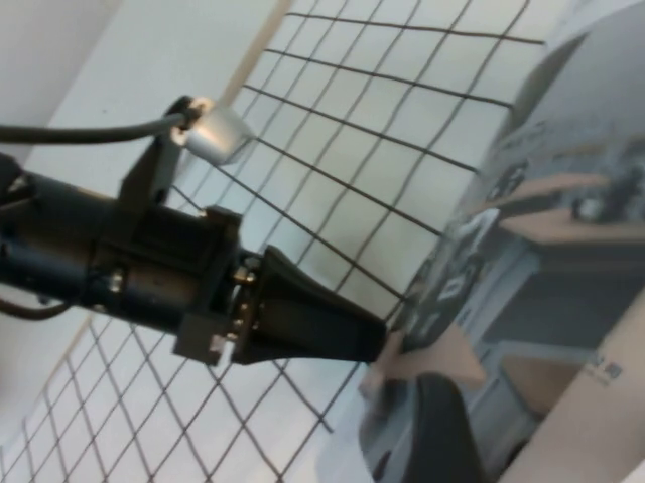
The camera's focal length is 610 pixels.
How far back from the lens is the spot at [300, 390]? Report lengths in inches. 14.4 in
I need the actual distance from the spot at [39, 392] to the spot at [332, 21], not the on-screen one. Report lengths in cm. 45.1 cm
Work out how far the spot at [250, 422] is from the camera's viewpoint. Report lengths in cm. 38.7 cm
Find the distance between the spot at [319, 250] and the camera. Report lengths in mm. 405 mm
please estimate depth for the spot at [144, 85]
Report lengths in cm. 80.1 cm
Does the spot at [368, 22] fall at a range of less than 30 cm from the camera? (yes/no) No
